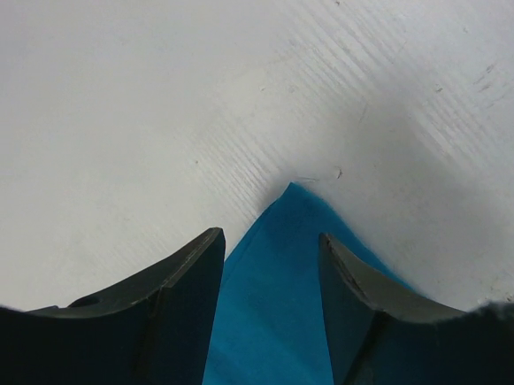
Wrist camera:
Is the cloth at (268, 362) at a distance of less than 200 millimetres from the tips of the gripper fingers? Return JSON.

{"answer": true}

